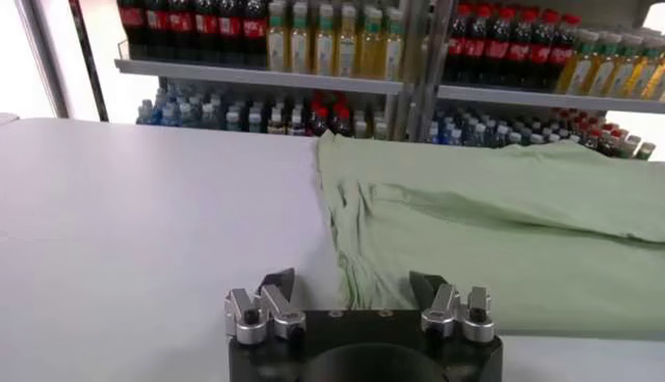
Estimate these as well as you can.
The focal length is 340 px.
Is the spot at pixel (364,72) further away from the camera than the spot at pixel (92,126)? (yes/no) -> Yes.
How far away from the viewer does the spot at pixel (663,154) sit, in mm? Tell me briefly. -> Close to 1849mm.
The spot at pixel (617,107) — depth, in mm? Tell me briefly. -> It's 1131mm away.
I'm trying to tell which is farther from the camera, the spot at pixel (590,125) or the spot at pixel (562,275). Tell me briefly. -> The spot at pixel (590,125) sits farther back.
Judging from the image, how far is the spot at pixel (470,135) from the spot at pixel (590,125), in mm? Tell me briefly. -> approx 492mm
